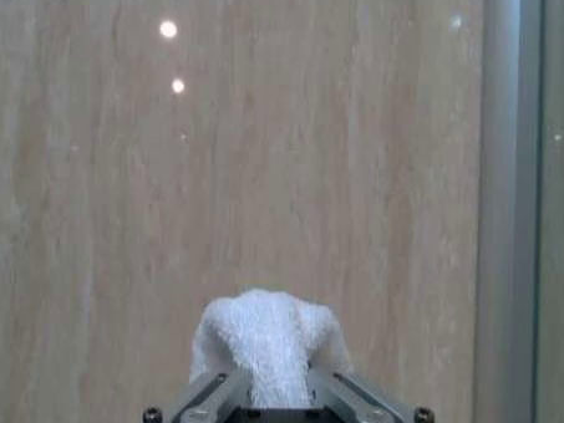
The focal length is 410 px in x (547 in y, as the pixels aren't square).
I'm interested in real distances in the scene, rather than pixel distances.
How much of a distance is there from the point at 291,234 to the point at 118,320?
15.9 centimetres

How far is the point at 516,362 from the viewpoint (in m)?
0.36

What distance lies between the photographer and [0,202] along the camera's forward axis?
1.040ft

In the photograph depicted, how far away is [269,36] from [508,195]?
0.793 ft

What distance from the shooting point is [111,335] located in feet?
1.07

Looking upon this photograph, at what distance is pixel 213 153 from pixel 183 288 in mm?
92

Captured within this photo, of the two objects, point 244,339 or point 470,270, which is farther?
point 470,270

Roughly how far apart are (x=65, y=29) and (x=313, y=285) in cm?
27.3

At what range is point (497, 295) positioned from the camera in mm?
379

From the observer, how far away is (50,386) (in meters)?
0.31

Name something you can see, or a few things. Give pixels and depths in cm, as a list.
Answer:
- towel (262,342): 17.6 cm

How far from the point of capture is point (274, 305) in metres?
0.19

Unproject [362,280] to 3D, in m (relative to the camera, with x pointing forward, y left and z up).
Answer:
(0.376, -0.074, -0.047)

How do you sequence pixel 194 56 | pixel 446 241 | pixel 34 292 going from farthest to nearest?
pixel 446 241, pixel 194 56, pixel 34 292

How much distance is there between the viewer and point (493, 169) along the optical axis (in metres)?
0.39

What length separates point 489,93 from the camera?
40.6 cm

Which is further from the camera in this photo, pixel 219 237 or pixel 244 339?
pixel 219 237

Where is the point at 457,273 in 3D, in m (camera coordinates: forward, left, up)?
(0.396, -0.166, -0.044)
